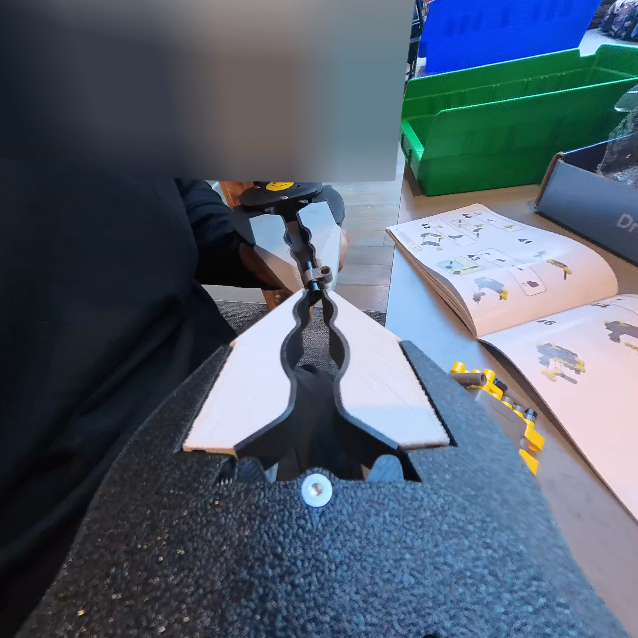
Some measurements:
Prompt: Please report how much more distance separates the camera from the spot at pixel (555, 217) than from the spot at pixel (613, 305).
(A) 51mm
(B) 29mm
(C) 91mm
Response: C

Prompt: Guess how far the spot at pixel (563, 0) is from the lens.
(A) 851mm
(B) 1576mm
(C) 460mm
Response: C

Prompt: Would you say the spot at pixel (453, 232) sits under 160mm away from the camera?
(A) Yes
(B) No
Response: B

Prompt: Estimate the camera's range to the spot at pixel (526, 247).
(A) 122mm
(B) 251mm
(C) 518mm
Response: B

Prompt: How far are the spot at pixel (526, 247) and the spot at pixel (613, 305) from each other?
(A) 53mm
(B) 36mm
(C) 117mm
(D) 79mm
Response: D

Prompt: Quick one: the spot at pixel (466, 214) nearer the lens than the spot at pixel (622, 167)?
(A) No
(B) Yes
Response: A

